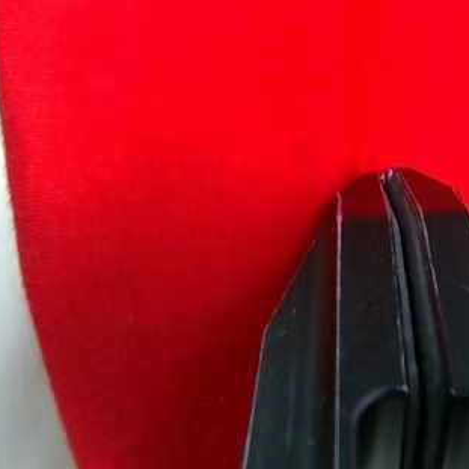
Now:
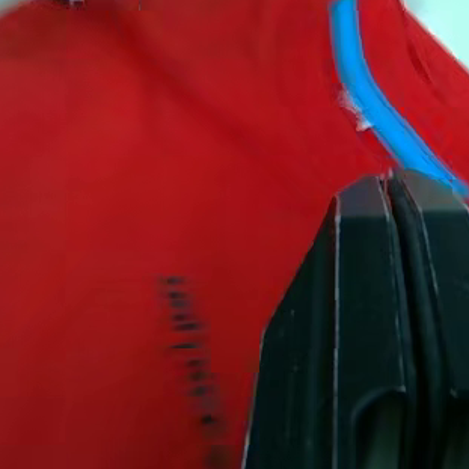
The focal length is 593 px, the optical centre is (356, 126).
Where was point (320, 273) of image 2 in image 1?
on the gripper
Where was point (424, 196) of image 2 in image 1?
on the gripper
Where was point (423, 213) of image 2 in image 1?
on the gripper
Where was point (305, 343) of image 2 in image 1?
on the gripper
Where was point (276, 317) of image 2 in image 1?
on the gripper
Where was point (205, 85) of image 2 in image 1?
out of view
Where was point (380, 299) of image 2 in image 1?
on the gripper
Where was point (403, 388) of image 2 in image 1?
on the gripper
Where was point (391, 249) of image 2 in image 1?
on the gripper
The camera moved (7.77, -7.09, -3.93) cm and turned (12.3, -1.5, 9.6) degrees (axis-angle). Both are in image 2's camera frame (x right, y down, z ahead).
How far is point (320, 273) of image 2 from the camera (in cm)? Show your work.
Match in image 1: it moves with the camera, so can't triangulate
Estimated depth: about 6.8 cm
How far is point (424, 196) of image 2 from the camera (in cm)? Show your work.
Match in image 1: it moves with the camera, so can't triangulate
Estimated depth: about 8.0 cm
